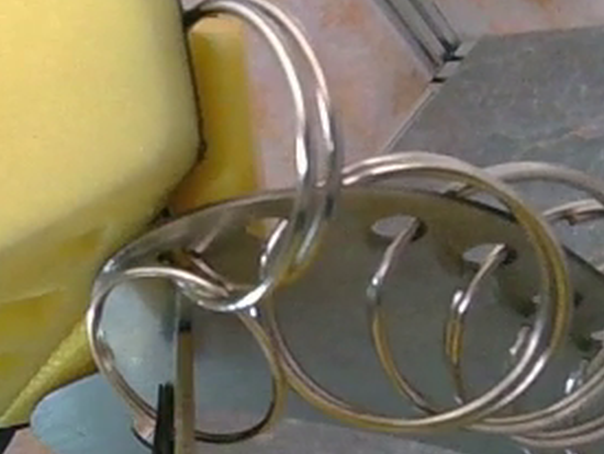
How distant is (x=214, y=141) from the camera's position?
0.068m

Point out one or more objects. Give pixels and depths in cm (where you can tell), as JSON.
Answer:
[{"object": "keyring", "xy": [315, 139]}, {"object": "key", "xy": [172, 446], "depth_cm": 8.3}, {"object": "wire coil", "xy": [578, 336]}]

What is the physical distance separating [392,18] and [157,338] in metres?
0.822

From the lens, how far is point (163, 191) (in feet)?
0.219

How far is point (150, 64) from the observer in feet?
0.210

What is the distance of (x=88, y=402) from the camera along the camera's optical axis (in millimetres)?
111

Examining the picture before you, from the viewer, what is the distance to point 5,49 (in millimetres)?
65

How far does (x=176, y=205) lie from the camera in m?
0.070

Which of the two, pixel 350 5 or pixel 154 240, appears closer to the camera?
pixel 154 240

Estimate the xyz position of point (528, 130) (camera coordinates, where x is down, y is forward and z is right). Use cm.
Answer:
(-7.4, 68.4, 17.1)

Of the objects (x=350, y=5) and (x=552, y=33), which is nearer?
(x=552, y=33)

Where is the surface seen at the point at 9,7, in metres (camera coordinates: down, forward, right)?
(-0.017, 0.065, -0.023)

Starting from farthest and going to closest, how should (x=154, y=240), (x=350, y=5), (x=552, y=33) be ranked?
(x=350, y=5) → (x=552, y=33) → (x=154, y=240)

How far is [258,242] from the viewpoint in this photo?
0.271 feet

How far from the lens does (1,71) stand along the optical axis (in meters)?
0.065

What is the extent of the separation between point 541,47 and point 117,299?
72.1 cm

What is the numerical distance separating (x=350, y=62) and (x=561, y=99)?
0.808 feet

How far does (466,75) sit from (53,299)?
2.484ft
